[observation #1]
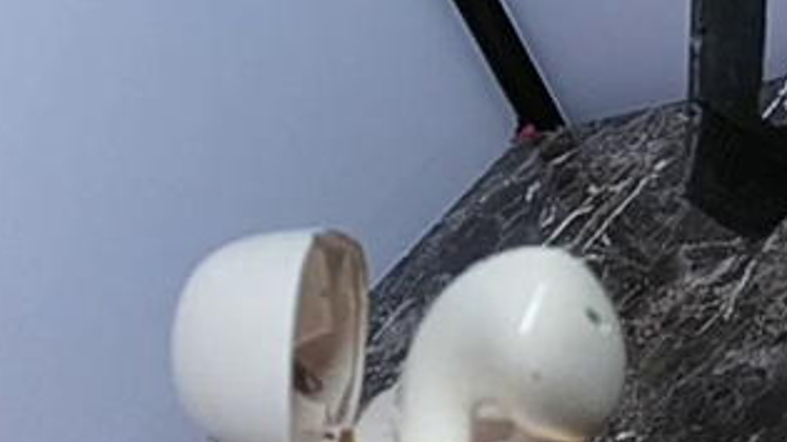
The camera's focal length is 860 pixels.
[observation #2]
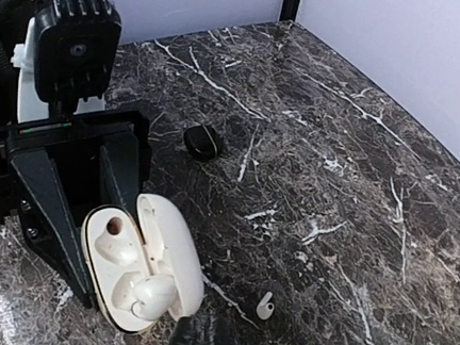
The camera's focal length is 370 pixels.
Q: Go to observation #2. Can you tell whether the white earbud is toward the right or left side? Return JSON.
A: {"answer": "left"}
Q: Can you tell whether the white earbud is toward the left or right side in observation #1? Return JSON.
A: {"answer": "right"}
